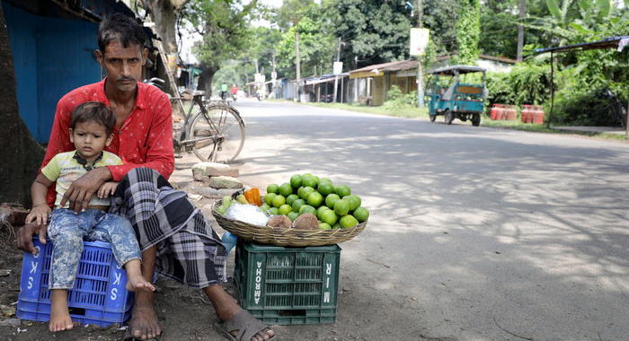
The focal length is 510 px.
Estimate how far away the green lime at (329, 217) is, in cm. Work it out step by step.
Opposite edges: (318, 217), (337, 217)
Real span ≈ 11.2 cm
Apparent span = 337 - 318 = 19 px
Depth = focal length × real span / apparent span = 510 × 11.2 / 19 = 300.6 cm
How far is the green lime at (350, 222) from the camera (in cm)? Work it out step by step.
Opposite edges: (338, 222), (359, 222)
Real span ≈ 12.0 cm
Apparent span = 359 - 338 = 21 px
Depth = focal length × real span / apparent span = 510 × 12.0 / 21 = 291.4 cm
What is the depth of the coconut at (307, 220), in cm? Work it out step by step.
Opposite edges: (293, 222), (318, 222)
Real span ≈ 14.0 cm
Apparent span = 318 - 293 = 25 px
Depth = focal length × real span / apparent span = 510 × 14.0 / 25 = 285.6 cm
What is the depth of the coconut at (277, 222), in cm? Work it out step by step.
Opposite edges: (267, 221), (292, 223)
Real span ≈ 13.6 cm
Apparent span = √((292 - 267)² + (223 - 221)²) = 25 px
Depth = focal length × real span / apparent span = 510 × 13.6 / 25 = 277.4 cm
